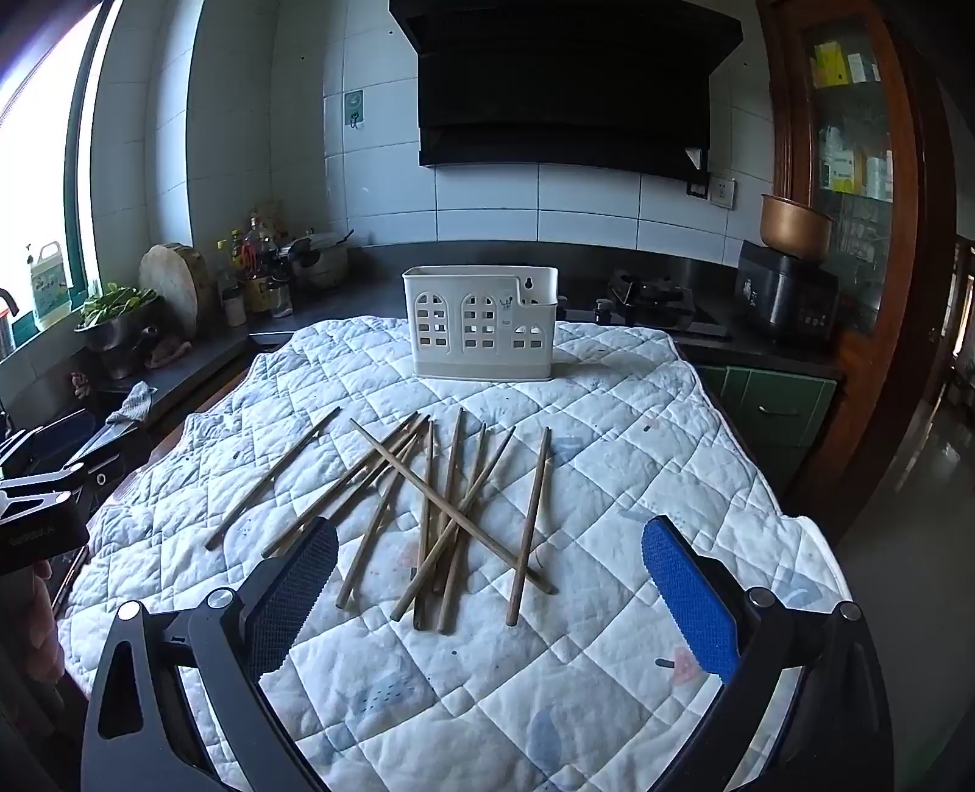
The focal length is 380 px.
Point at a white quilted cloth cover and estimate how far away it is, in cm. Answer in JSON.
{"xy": [563, 699], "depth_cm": 17.0}
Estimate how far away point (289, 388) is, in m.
0.500
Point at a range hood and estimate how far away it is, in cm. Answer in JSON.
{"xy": [610, 103], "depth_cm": 75.5}
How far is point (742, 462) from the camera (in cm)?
33.7
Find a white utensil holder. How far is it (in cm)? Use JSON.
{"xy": [479, 323], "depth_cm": 46.0}
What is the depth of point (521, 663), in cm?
19.3
